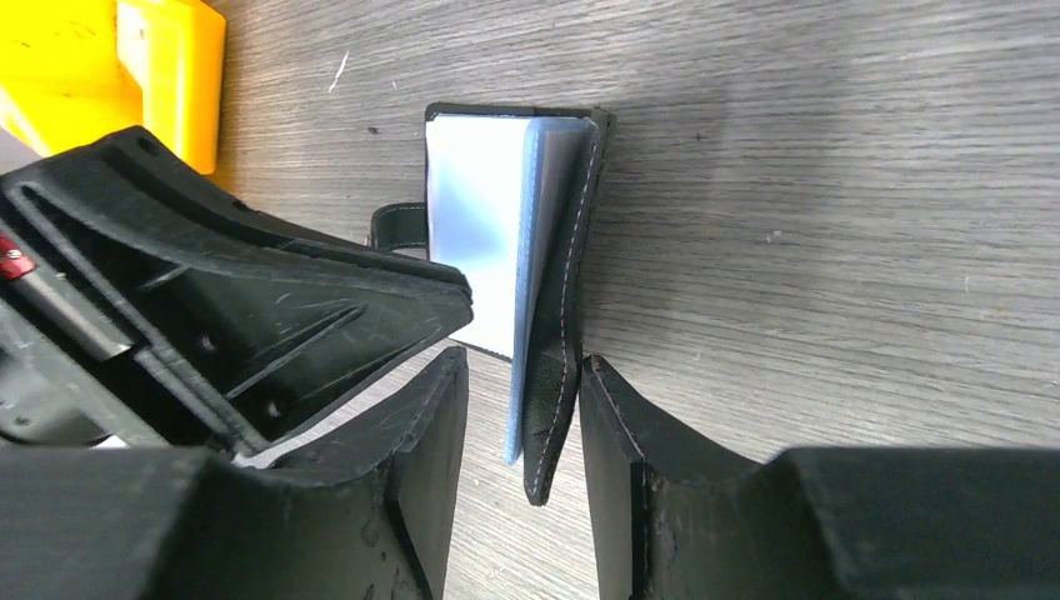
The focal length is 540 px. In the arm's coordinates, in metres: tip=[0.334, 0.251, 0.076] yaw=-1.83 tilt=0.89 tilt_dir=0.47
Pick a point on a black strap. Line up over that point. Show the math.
Black strap: at (399, 219)
Where the gripper would land: (632, 314)
Offset right in the image ≈ -0.105 m
Offset up in the image ≈ 0.028 m
Image right, in the arm's axes = (cos(yaw), sin(yaw)) = (cos(-1.83), sin(-1.83)) = (-0.256, -0.967)
Image up, in the arm's axes = (-sin(yaw), cos(yaw)) = (0.967, -0.256)
Move = offset right · image right + offset up · image up = -0.105 · (-0.256, -0.967) + 0.028 · (0.967, -0.256) = (0.054, 0.094) m
Target = tip + move = (0.334, 0.251) + (0.054, 0.094) = (0.388, 0.345) m
Distance to move = √(0.054² + 0.094²) = 0.108 m
Lined up already (within 0.02 m)? 0.108 ≥ 0.02, so no
